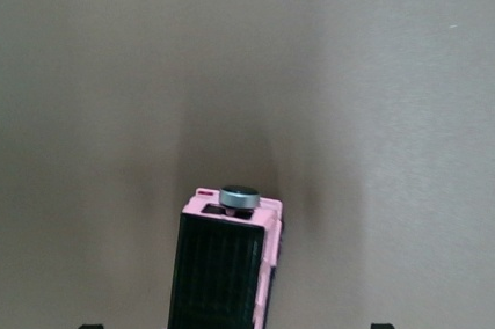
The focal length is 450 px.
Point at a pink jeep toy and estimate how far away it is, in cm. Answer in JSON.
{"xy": [231, 226], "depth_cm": 21.9}
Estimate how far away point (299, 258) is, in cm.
27.1
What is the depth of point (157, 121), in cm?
27.3
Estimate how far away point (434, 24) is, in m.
0.25
